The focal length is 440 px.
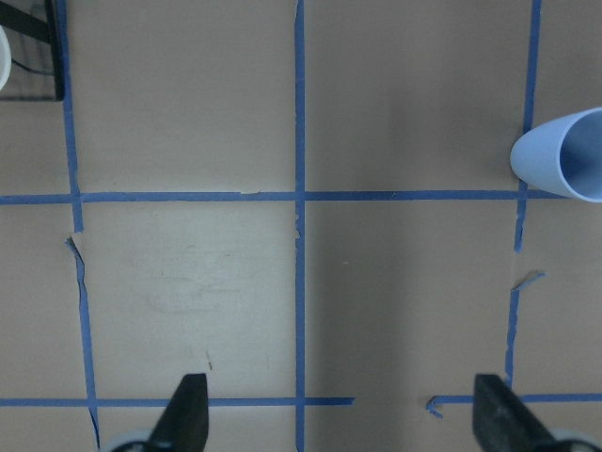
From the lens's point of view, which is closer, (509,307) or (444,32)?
(444,32)

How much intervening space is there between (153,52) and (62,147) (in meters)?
0.138

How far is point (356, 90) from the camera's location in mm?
452

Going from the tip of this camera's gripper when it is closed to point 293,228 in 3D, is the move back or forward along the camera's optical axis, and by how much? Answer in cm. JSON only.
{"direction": "forward", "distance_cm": 31.2}

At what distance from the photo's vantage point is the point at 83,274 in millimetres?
478

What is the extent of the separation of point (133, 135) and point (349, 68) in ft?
0.772

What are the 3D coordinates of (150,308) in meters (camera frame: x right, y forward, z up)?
(-0.170, 0.485, -0.089)

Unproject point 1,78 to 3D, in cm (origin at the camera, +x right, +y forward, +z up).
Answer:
(-26.1, 37.5, 12.9)

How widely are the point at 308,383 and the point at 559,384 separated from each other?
11.44 inches

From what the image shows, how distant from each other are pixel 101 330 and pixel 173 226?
145mm

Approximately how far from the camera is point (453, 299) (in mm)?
487

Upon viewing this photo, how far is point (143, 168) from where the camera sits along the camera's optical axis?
0.462 meters

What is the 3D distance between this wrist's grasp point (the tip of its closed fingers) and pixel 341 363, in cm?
35.2

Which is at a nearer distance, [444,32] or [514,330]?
[444,32]

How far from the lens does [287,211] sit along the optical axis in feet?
1.541

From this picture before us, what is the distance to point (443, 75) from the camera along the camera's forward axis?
1.477 ft

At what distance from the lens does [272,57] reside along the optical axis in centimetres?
44.6

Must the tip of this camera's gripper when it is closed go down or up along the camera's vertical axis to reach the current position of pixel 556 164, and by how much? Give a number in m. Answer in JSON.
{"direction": "up", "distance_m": 0.110}

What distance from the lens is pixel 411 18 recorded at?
1.448ft

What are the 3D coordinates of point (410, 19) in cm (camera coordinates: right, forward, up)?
(10.8, 44.1, 21.1)

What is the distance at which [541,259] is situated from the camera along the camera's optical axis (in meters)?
0.481

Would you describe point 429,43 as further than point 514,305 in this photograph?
No

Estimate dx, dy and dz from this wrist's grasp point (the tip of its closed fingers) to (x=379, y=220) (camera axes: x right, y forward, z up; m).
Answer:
(0.070, 0.312, 0.065)

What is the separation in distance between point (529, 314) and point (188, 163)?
411 mm

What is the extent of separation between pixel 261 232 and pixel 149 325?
0.540 ft
